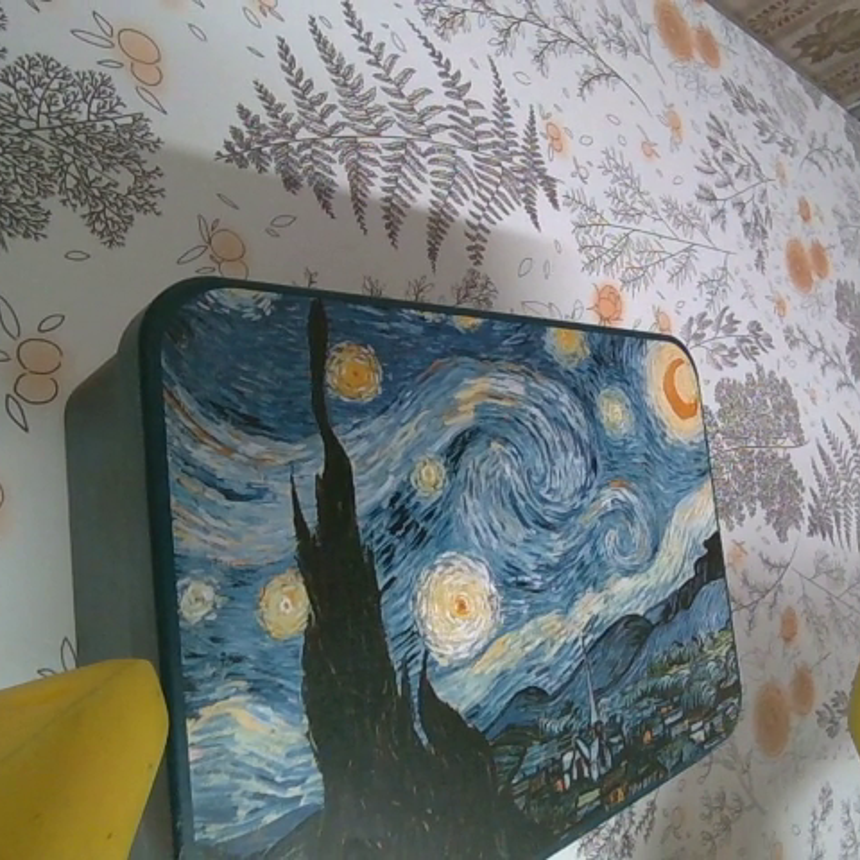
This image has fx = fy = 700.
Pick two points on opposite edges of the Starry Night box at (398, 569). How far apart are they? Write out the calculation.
Physical span ≈ 18.1 cm
Opposite edges: (76, 569), (722, 569)
Apparent span = 722 - 76 = 646 px
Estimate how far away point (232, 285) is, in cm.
12.7
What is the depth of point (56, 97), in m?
0.182
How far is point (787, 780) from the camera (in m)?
0.378
